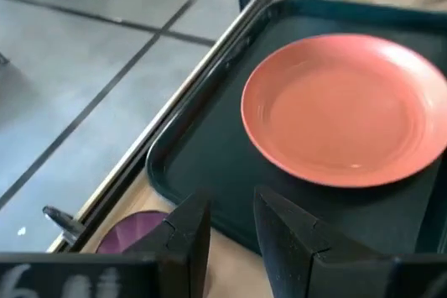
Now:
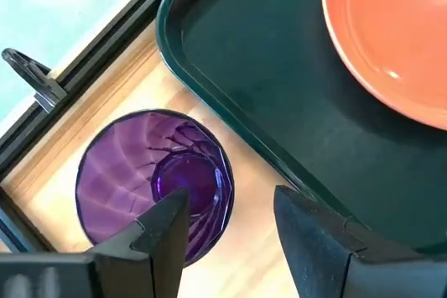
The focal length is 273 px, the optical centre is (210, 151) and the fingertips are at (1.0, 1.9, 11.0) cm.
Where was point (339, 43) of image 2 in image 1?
[264, 151]
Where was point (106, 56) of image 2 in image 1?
[112, 199]
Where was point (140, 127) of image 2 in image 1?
[133, 225]
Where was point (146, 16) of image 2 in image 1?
[137, 167]
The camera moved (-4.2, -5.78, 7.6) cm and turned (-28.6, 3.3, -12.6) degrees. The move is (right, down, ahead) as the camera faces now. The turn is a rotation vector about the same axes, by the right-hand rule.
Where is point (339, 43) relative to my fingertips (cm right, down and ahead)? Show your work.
Match in image 1: (264, 151)
Lens distortion: small
Corrected for the turn = (264, 151) rotated by (28.6, -3.3, 12.6) degrees = (268, 17)
Disparity in x = 268 − 339 = -71 px
Pixels from centre = 268 − 210 = 58 px
Depth = (focal length × move right − pixels from centre × move ahead) ÷ disparity = (273 × (-4.2) − 58 × 7.6) ÷ (-71) = (-1146.6 − 440.8) ÷ (-71) = -1587.4 ÷ (-71) = 22.4 cm
Right of the camera ≈ 10.7 cm
Down from the camera ≈ -9.0 cm
Offset = (right, down, depth) − fingertips = (10.7, -9.0, 22.4) − (1.0, 1.9, 11.0) = (9.7, -10.9, 11.4) cm
Between the fingers? no
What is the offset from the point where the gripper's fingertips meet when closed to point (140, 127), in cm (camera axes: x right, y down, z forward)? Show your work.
Match in image 1: (133, 225)
Lens distortion: small
Corrected for the turn = (133, 225) rotated by (28.6, -3.3, 12.6) degrees = (116, 66)
Disparity in y = 66 − 127 = -61 px
Pixels from centre = 66 − 151 = -85 px
Depth = (focal length × move down − pixels from centre × move ahead) ÷ disparity = (273 × (-5.78) − (-85) × 7.6) ÷ (-61) = (-1577.94 − (-646)) ÷ (-61) = -931.94 ÷ (-61) = 15.3 cm
Right of the camera = (x − centre x) × depth ÷ focal length = (140 − 210) × 15.3 ÷ 273 = -3.9 cm
Down from the camera = (y − centre y) × depth ÷ focal length = (127 − 151) × 15.3 ÷ 273 = -1.3 cm
Offset = (right, down, depth) − fingertips = (-3.9, -1.3, 15.3) − (1.0, 1.9, 11.0) = (-4.9, -3.2, 4.3) cm
Between the fingers? no
